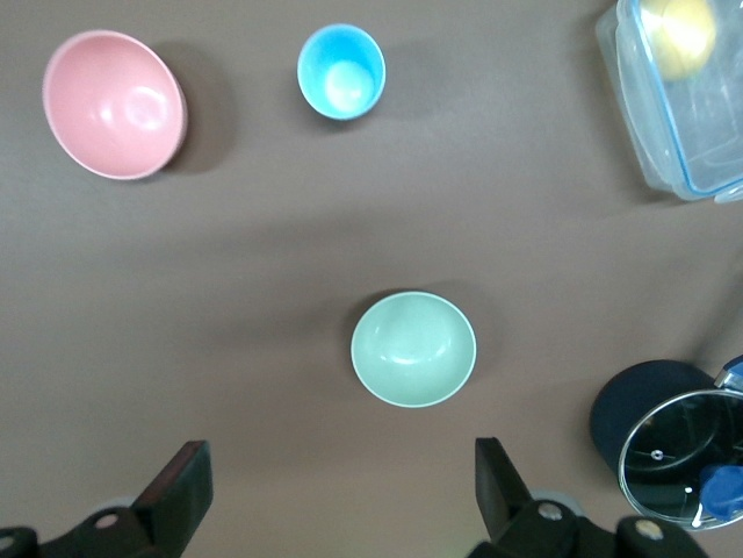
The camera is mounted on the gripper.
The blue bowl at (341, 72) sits 40.3 cm from the gripper's fingertips.
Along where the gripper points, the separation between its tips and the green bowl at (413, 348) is 36.4 cm.
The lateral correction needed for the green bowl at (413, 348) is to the right.
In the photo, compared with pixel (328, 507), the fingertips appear higher.
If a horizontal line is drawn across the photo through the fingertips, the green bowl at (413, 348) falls above it.
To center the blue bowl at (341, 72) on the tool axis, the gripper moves 1.9 cm left and 23.7 cm up.
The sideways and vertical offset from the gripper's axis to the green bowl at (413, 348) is 6.1 cm right and 6.2 cm down.
